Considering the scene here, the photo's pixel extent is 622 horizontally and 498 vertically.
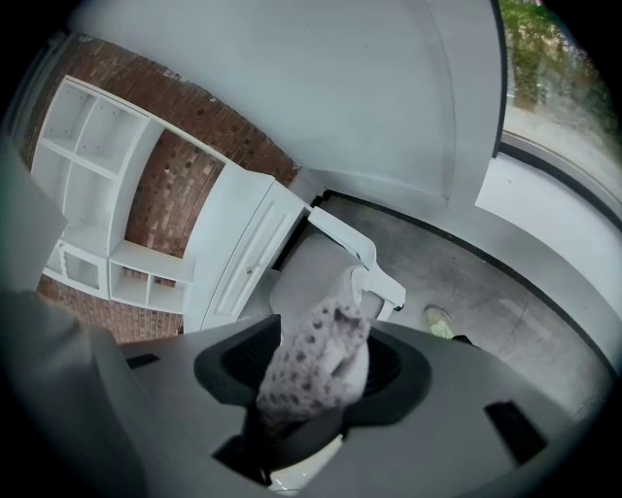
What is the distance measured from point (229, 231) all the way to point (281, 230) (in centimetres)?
18.2

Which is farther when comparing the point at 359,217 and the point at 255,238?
the point at 359,217

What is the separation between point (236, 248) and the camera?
43.0cm

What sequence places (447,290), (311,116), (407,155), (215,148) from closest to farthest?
(407,155) → (311,116) → (447,290) → (215,148)

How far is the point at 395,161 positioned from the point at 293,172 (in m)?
0.82

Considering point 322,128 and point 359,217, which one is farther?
point 359,217

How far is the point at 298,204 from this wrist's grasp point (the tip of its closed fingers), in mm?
435

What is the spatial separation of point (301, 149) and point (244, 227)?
64.9cm

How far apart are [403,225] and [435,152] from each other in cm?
57.1

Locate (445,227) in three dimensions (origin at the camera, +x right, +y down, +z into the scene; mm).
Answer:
(624, -90, 552)

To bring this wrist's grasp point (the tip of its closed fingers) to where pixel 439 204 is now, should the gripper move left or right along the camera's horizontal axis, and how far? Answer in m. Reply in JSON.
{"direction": "right", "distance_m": 0.503}

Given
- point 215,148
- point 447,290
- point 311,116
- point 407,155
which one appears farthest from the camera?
point 215,148

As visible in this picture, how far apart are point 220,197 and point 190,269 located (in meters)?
0.48

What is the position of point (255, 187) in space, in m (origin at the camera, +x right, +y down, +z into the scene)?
(-0.190, -0.195, 0.450)

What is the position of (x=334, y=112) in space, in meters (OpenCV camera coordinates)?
(0.072, -0.437, 0.379)

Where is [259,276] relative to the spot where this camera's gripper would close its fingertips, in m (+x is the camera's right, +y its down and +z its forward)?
(-0.196, 0.062, 0.425)

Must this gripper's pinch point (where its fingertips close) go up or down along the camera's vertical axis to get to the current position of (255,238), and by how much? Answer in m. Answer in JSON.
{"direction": "up", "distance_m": 0.077}

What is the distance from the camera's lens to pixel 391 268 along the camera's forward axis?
0.77 m

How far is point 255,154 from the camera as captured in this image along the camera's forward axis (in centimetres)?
85.5

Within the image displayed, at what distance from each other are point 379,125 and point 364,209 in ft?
2.26

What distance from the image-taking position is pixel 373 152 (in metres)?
0.47

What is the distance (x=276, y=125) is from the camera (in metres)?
0.65

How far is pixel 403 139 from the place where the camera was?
0.33 metres

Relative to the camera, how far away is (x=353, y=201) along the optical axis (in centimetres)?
107.9

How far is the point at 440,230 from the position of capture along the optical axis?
0.60 metres

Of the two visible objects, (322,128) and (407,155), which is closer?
(407,155)

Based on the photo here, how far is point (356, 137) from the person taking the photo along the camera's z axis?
0.45 m
